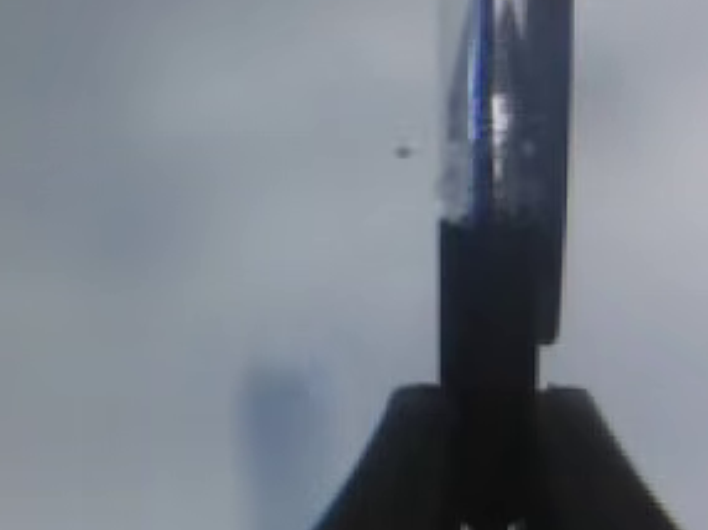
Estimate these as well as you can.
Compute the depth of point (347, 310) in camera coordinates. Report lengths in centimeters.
Point (347, 310) has a depth from the camera of 24.5 centimeters.

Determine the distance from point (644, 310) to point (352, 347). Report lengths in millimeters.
The straight-line distance between point (644, 310) and point (352, 347) is 58 millimeters.

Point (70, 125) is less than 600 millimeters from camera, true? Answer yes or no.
yes

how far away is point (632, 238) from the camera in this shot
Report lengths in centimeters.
From where the picture was taken, point (632, 238) is about 23.8 centimeters away.

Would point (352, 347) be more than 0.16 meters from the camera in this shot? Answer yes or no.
yes

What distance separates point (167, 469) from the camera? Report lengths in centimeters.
The depth of point (167, 469) is 24.5 centimeters.

